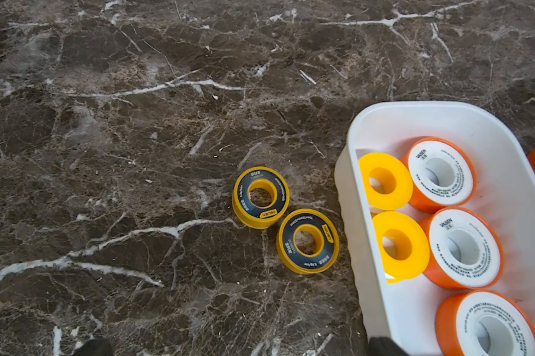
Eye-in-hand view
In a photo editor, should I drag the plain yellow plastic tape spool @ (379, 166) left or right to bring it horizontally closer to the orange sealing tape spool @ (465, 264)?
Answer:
Right
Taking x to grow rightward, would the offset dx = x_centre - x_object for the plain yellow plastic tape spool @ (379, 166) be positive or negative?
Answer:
Negative
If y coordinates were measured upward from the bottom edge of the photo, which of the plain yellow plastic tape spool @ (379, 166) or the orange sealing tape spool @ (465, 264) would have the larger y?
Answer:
The plain yellow plastic tape spool
